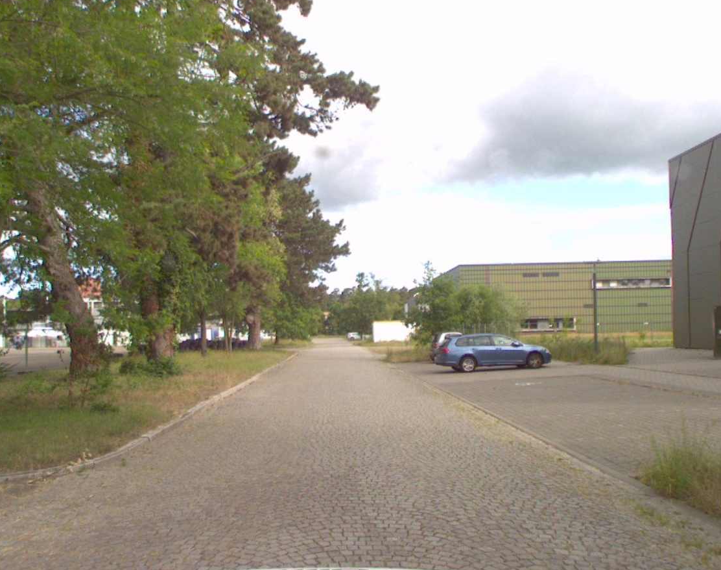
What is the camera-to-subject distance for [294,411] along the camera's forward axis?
1242 cm

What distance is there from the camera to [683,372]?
20.0 m

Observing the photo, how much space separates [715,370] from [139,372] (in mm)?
17313

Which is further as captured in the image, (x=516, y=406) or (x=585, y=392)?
(x=585, y=392)

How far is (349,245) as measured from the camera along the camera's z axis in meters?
50.1

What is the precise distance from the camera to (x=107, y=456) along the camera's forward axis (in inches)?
314

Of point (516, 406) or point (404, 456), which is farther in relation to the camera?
point (516, 406)

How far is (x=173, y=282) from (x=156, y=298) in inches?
28.1

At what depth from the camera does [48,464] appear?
7.22 meters

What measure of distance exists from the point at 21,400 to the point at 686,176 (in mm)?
32540

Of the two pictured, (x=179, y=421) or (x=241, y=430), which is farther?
(x=179, y=421)

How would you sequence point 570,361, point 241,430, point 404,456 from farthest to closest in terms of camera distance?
point 570,361 → point 241,430 → point 404,456

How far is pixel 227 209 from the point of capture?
15.7m

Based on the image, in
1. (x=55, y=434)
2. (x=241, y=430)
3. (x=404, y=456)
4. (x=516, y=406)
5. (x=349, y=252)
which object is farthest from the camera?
(x=349, y=252)

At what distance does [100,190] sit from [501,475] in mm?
6193

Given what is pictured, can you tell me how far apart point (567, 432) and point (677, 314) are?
27.7 meters

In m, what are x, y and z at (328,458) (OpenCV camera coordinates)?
(-0.43, 2.12, 7.64)

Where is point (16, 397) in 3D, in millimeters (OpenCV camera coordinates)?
(-7752, 2477, 13350)

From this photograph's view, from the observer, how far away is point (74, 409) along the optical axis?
10.8 m

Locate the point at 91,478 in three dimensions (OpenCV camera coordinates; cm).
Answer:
(-317, 223, 698)

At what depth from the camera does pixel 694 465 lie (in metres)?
6.26

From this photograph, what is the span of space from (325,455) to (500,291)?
226 feet

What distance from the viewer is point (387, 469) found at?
22.7 ft
